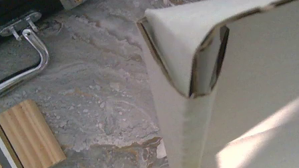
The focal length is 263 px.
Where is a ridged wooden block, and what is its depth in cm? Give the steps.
Location: (32, 137)
Opposite edges: (14, 106), (48, 167)
Apparent size = sqrt((48 - 14)^2 + (167 - 106)^2) = 70 px
Real size ≈ 5.9 cm
Distance = focal length * real size / apparent size = 263 * 5.9 / 70 = 22.2 cm
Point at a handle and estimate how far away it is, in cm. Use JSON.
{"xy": [21, 76], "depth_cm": 23.0}
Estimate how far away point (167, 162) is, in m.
0.24
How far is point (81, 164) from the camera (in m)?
0.23
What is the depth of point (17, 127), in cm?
21.7
